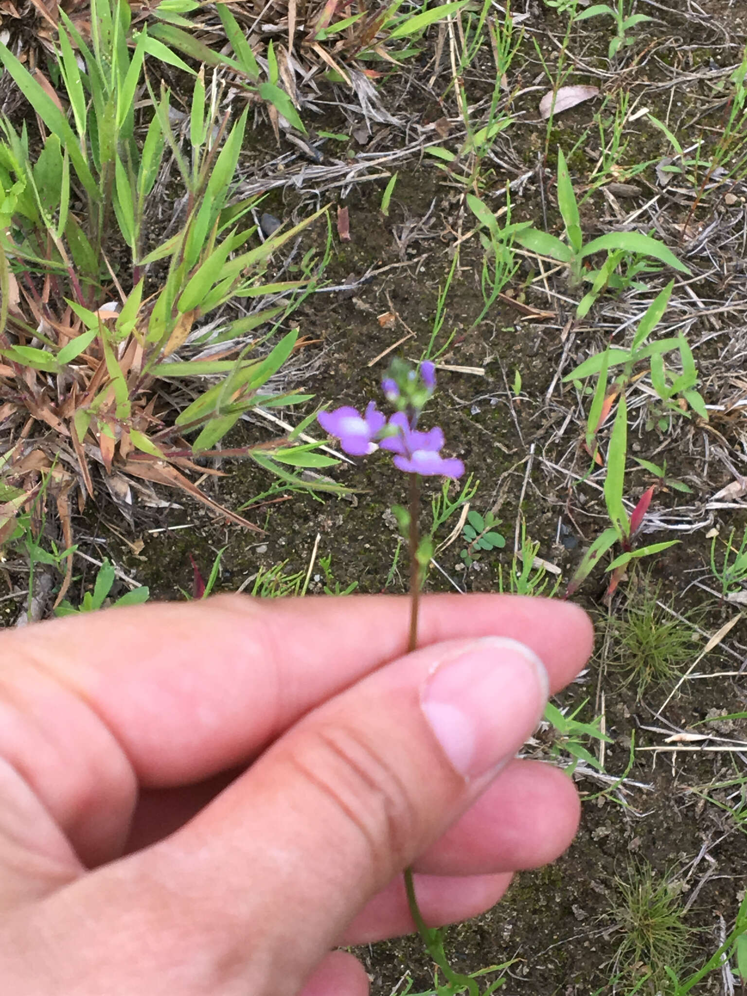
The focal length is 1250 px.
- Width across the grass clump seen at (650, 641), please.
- Roughly 3.5 cm.
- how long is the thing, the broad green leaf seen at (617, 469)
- Roughly 4.3 cm.
